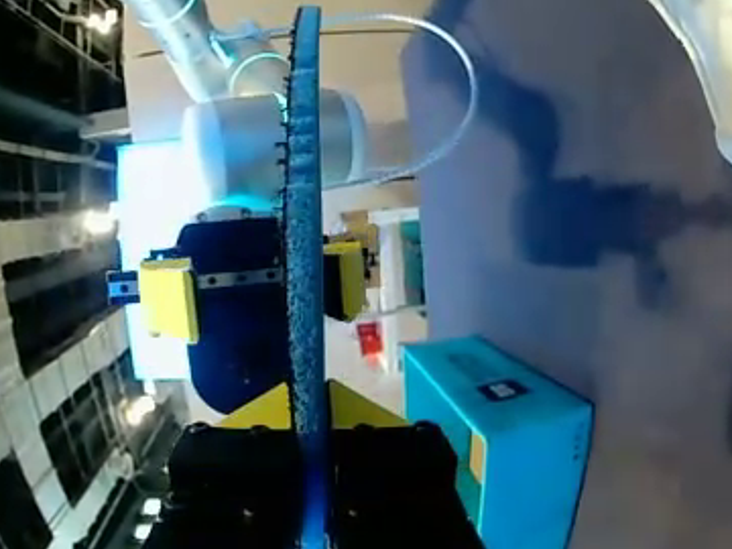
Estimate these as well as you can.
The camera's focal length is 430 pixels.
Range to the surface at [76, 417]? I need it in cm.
~474.6 centimeters

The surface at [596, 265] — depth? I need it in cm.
~41.4 centimeters

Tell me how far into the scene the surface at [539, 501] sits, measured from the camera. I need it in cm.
~43.0 centimeters

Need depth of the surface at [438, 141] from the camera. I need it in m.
~0.840 meters

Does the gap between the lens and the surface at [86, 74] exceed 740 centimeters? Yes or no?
No

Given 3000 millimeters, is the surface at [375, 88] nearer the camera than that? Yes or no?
Yes

